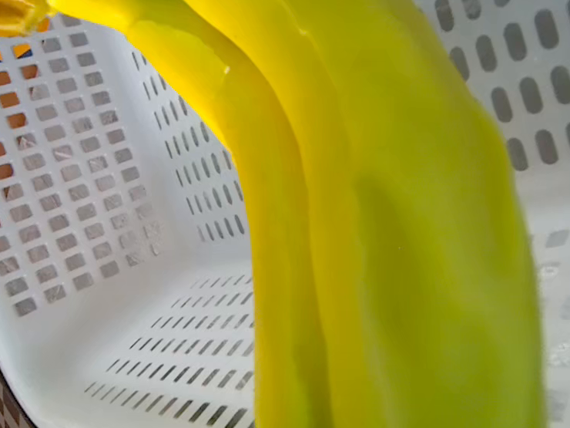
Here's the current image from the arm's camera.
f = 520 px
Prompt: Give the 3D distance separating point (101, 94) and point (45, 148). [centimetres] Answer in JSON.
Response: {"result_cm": 4}

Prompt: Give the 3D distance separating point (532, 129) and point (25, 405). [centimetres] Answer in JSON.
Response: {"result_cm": 26}

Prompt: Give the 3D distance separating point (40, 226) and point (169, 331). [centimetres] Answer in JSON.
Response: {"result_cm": 9}

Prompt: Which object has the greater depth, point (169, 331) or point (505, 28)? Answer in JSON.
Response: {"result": "point (169, 331)"}

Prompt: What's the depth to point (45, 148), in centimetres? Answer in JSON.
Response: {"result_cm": 29}

